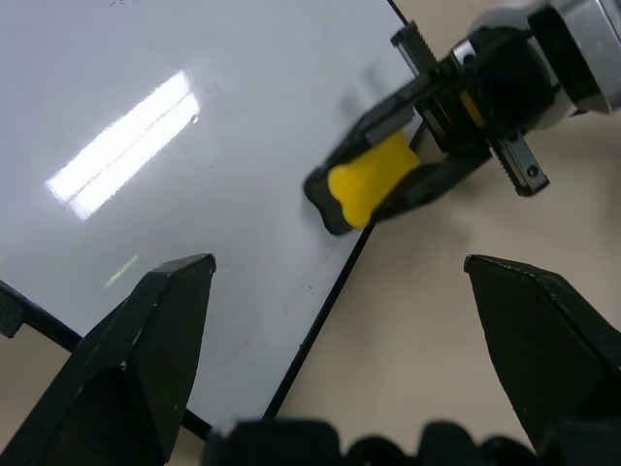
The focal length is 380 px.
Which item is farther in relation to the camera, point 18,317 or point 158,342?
point 18,317

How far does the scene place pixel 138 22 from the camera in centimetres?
14.2

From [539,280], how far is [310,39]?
0.170 m

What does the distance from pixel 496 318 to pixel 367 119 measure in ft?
0.377

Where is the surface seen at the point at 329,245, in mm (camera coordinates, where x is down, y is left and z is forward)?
(5, -9, 188)

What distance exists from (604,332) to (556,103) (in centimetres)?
12.3

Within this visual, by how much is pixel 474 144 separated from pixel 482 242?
0.056 metres

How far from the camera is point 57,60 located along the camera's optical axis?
0.403 feet

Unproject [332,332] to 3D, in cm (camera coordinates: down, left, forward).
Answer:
(4.6, -1.0, 17.9)

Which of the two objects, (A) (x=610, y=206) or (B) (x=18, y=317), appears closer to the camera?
(B) (x=18, y=317)

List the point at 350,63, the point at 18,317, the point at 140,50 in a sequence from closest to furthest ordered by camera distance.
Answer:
the point at 18,317, the point at 140,50, the point at 350,63

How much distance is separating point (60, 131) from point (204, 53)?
6.7cm

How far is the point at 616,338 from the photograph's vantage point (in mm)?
63

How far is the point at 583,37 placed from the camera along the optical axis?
130mm

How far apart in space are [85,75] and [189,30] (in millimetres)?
48

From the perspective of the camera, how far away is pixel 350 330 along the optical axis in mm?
179

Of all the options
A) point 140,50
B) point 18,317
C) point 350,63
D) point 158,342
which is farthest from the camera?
point 350,63

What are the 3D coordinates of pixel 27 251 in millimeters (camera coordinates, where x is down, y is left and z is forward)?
(5, 82, 109)

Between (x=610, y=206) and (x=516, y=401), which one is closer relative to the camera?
(x=516, y=401)

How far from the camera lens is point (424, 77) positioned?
173mm

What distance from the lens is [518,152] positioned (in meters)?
0.166

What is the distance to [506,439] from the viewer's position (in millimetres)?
54

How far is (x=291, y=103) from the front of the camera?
7.14 inches
